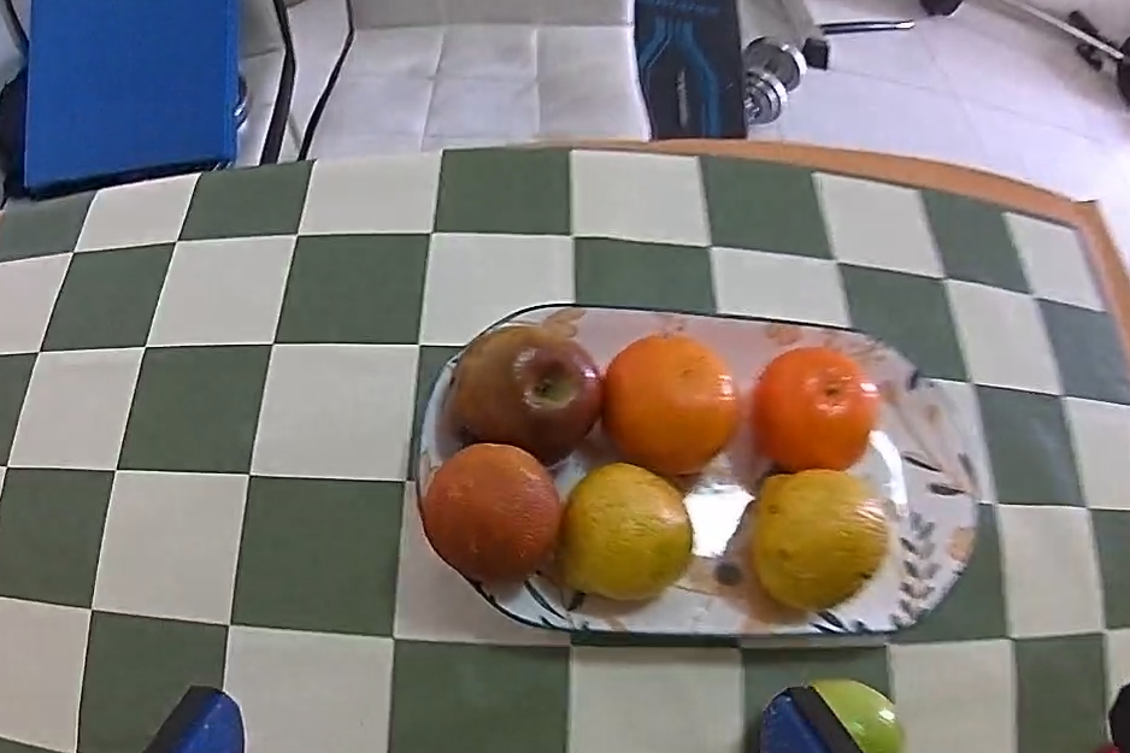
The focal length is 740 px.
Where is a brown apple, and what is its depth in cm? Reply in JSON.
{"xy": [523, 384], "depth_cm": 29.7}
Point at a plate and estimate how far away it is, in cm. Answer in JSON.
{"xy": [917, 466], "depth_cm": 33.9}
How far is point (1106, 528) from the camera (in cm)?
33.8
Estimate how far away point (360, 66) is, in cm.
87.4
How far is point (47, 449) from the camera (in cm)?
36.3
